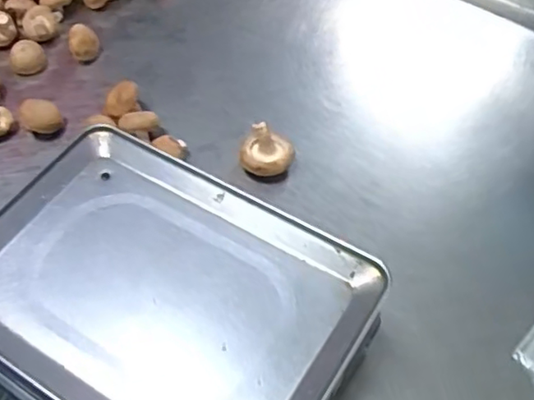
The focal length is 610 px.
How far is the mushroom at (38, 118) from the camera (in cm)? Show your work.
Edges: (18, 119), (64, 119)
Actual size: about 5.6 cm
Apparent size = 64 - 18 = 46 px
Depth = focal length * actual size / apparent size = 610 * 5.6 / 46 = 74.3 cm
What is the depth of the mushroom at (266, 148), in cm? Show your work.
Edges: (263, 122), (263, 180)
Actual size: about 6.8 cm
Apparent size = 180 - 122 = 58 px
Depth = focal length * actual size / apparent size = 610 * 6.8 / 58 = 71.5 cm
